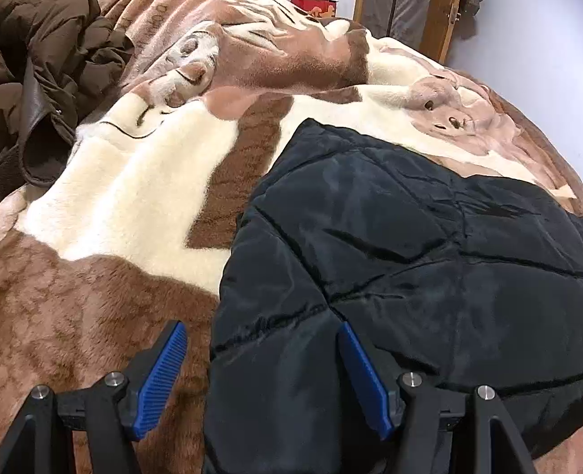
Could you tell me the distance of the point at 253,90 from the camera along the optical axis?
43.7 cm

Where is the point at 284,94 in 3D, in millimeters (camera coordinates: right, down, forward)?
(-6, -249, 435)

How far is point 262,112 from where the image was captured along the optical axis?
1.261 feet

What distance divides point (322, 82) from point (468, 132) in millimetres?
336

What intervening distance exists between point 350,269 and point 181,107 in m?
0.36

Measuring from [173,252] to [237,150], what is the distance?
0.16 m

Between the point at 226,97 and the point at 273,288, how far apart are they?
0.38m

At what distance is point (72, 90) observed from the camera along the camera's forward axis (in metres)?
0.26

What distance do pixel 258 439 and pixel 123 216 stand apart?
219 millimetres

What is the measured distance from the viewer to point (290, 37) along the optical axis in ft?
1.47

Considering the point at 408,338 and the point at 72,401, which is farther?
the point at 408,338

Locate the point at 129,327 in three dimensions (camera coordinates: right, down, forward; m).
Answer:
(-0.117, 0.066, 0.168)

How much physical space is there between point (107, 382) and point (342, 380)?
87mm

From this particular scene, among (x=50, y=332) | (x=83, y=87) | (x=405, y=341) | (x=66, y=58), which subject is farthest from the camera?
(x=83, y=87)

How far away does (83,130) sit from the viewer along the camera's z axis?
327mm

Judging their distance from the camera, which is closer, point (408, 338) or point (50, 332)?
point (408, 338)

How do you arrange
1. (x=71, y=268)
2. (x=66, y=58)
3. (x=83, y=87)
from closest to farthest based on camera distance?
(x=71, y=268)
(x=66, y=58)
(x=83, y=87)

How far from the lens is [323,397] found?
3.78 inches

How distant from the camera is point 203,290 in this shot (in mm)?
199

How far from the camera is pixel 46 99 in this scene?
0.21 metres

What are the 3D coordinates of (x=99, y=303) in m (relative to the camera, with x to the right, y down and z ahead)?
(-0.148, 0.050, 0.171)

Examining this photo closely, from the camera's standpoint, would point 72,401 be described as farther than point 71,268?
No

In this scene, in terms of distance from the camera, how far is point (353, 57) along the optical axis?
0.47m
